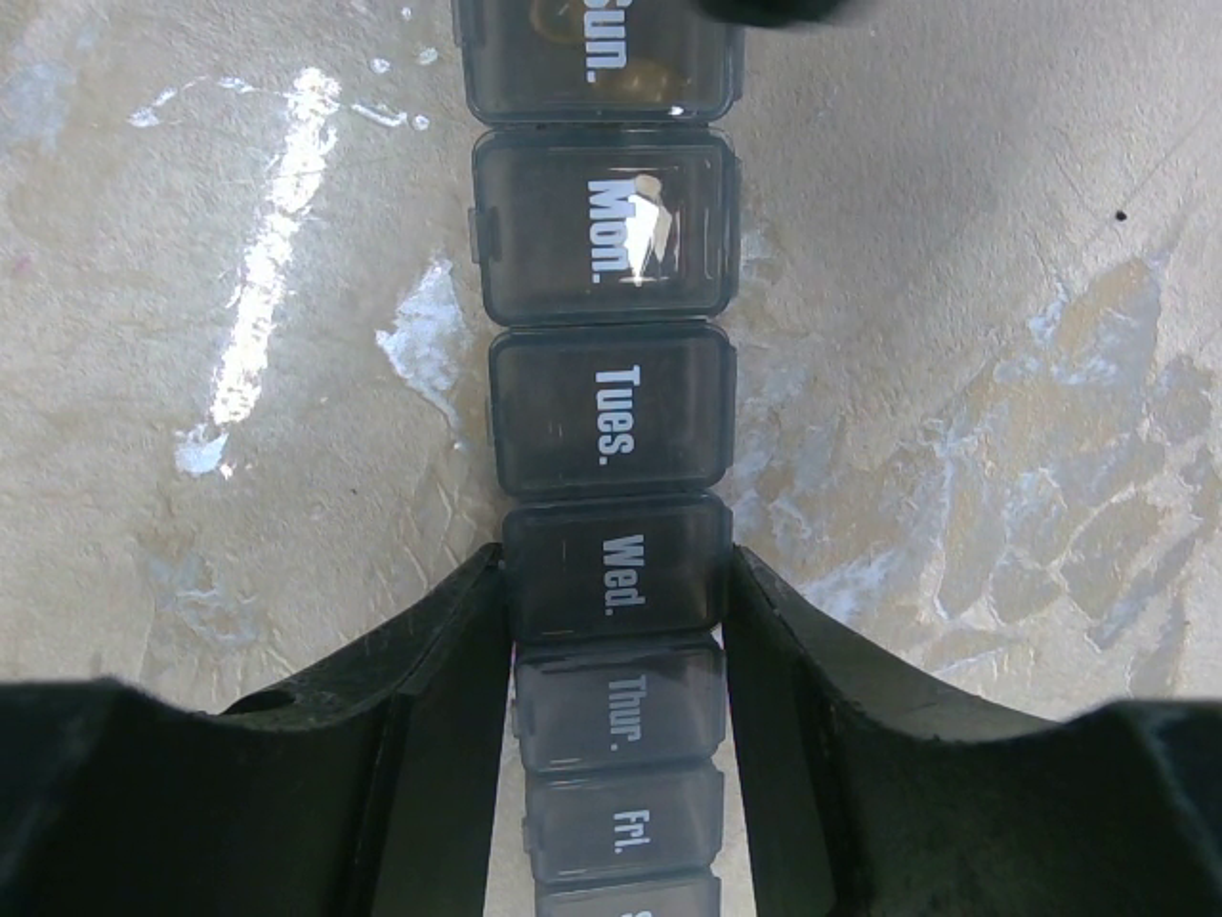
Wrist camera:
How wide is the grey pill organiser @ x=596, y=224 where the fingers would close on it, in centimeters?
around 2.7 cm

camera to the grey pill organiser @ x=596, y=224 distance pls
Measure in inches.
around 4.3 in

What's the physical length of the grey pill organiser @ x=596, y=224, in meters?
around 0.039 m

